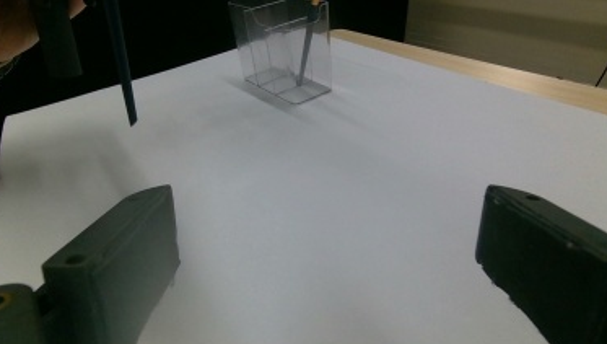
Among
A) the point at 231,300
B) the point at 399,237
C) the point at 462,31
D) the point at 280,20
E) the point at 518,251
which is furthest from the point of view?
the point at 462,31

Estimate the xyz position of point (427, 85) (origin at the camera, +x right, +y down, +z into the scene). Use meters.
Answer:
(0.145, -0.101, 0.418)

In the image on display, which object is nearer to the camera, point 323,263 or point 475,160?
point 323,263

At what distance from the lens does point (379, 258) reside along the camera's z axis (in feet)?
0.74

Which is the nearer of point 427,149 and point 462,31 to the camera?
point 427,149

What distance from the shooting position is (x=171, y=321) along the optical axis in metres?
0.20

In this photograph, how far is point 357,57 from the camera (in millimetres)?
510

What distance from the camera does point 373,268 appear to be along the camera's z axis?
21.9 cm

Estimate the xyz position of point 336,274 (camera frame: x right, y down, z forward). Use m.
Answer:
(0.020, 0.063, 0.218)

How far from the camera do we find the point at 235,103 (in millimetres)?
437

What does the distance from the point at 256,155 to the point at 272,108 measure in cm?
9.7

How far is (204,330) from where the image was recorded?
197mm

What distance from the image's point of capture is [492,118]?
34.6 cm

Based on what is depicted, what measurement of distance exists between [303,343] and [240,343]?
0.113ft

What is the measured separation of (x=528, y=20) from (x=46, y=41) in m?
1.42

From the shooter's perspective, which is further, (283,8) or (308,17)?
(283,8)

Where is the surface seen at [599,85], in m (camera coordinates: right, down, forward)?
(0.981, -0.286, 1.192)

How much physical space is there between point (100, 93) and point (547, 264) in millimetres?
593

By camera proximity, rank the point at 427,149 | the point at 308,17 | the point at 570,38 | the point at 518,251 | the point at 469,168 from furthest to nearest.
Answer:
the point at 570,38 > the point at 308,17 > the point at 427,149 > the point at 469,168 > the point at 518,251

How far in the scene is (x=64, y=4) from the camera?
0.26m

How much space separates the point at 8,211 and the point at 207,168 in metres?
0.18

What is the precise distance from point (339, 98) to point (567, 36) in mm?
1176

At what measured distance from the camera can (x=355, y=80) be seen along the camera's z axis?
44.8cm
